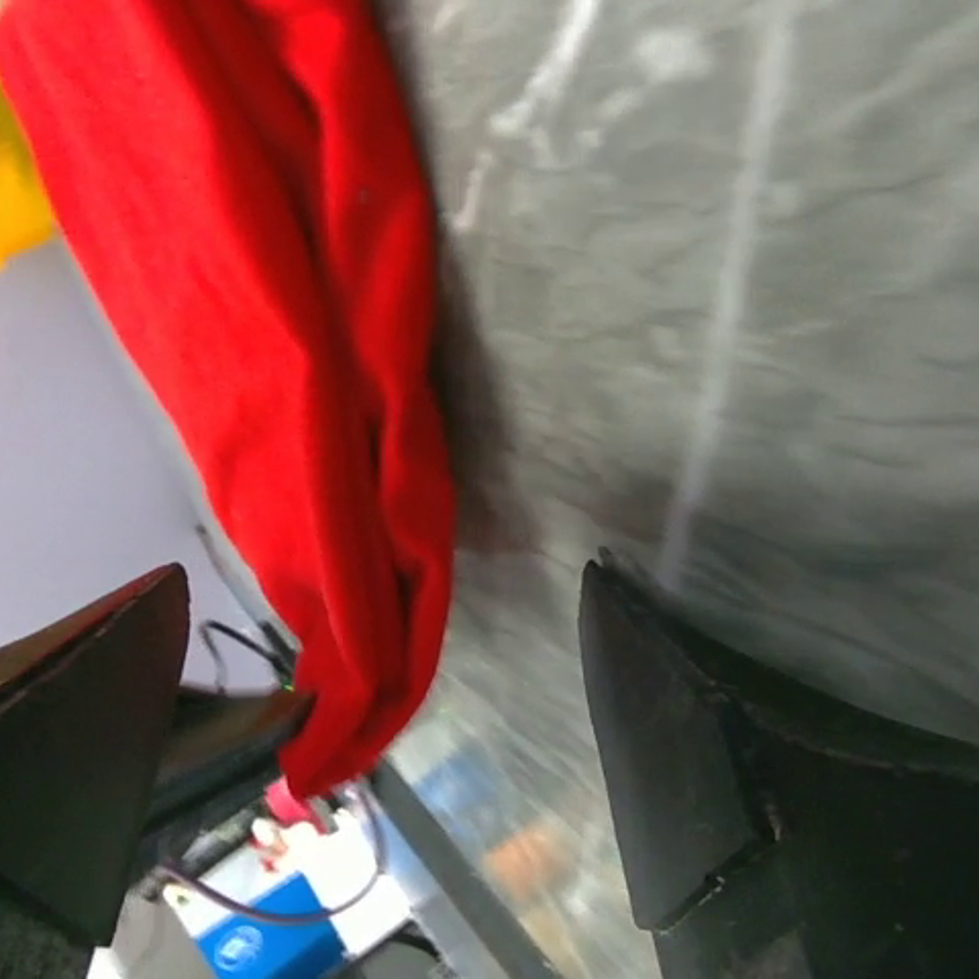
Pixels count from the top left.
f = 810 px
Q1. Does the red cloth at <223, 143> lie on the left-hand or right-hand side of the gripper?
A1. The red cloth at <223, 143>? left.

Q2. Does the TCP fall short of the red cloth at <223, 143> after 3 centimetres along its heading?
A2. Yes

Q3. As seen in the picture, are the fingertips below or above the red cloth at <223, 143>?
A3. In the picture, the fingertips are below the red cloth at <223, 143>.

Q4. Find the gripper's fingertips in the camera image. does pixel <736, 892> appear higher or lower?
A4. Pixel <736, 892> is lower in the camera image.

